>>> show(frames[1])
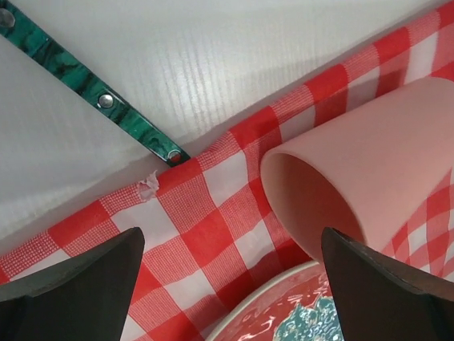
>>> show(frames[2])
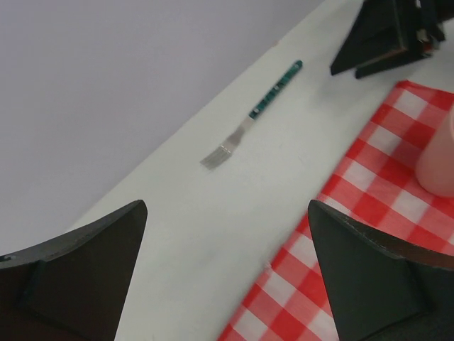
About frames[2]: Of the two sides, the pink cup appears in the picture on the right.
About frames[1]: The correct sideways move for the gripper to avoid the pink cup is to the left.
